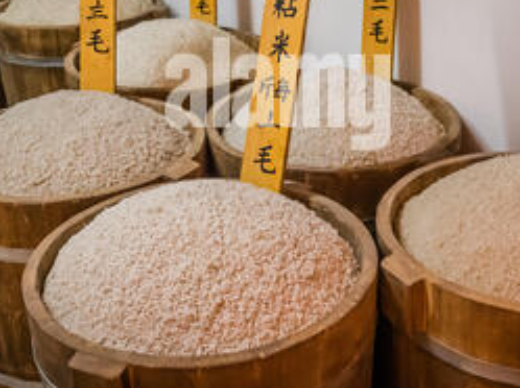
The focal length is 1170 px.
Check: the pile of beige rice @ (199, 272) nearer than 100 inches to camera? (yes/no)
yes

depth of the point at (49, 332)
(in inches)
53.2

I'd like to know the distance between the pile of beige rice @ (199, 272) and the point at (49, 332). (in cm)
19.0

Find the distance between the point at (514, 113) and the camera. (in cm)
183.7

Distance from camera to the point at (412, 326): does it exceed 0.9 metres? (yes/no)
yes

